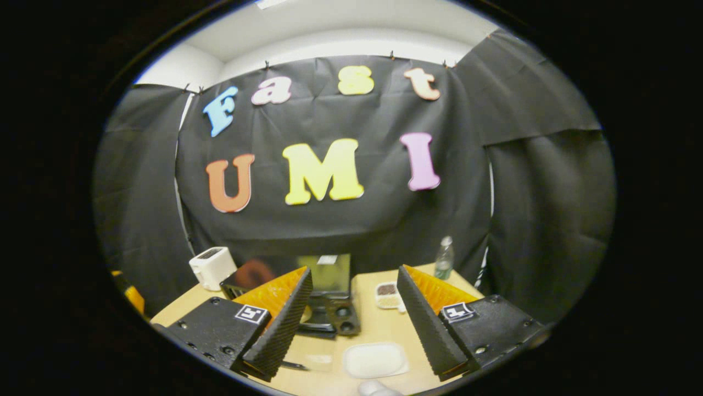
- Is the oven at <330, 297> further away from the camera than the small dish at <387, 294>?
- no
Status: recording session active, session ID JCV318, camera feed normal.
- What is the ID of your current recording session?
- The current recording session ID is JCV318.
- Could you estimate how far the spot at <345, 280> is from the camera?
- 37.3 centimeters
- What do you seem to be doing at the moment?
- I seem to be getting ready to handle items on the table with my open gripper, but the exact task isn't clear.
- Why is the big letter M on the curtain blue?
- It isn't blue; the M is yellow.
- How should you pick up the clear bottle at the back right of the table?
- Grip it gently around the middle and keep it upright so it isn't squashed or tipped over.
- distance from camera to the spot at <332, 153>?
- 79.1 centimeters
